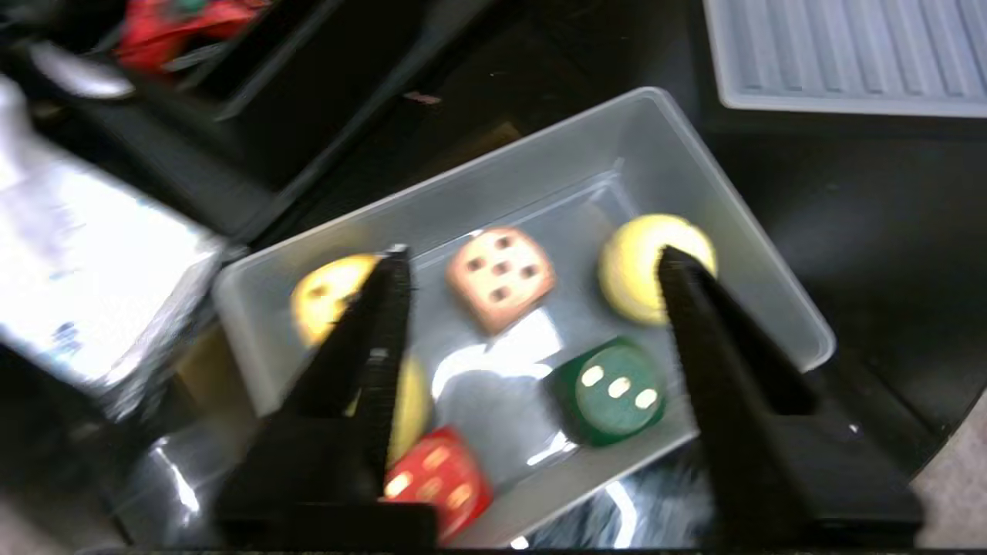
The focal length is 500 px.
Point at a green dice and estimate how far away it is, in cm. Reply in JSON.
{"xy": [608, 384], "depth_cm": 26.0}
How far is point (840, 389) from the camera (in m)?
0.328
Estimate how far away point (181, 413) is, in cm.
30.0
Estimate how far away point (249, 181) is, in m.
0.333
